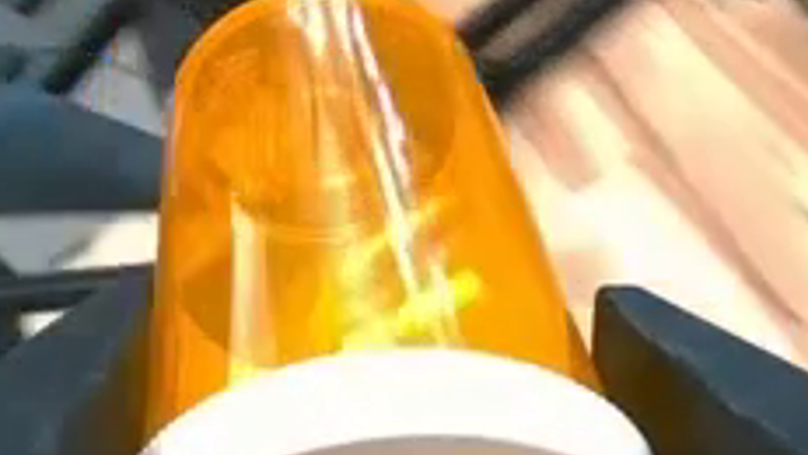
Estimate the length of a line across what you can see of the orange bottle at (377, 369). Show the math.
Real size ≈ 3.7 cm
Opposite edges: (148, 338), (606, 400)
Size in pixels = √((606 − 148)² + (400 − 338)²) = 462 px
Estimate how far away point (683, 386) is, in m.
0.09
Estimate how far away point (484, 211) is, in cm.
10.2
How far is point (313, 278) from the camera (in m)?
0.09
